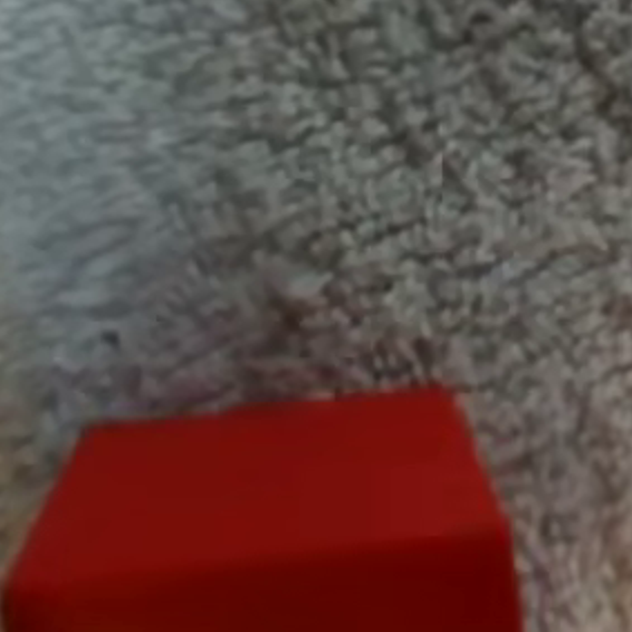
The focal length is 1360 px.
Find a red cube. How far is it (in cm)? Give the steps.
Position in the image: (284, 577)
Endpoints: (14, 569), (512, 569)
Apparent size = 512 − 14 = 498 px
Physical size ≈ 3.8 cm
Depth = focal length × physical size / apparent size = 1360 × 3.8 / 498 = 10.4 cm
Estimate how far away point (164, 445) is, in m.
0.13
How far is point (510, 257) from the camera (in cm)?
13.8
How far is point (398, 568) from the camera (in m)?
0.10
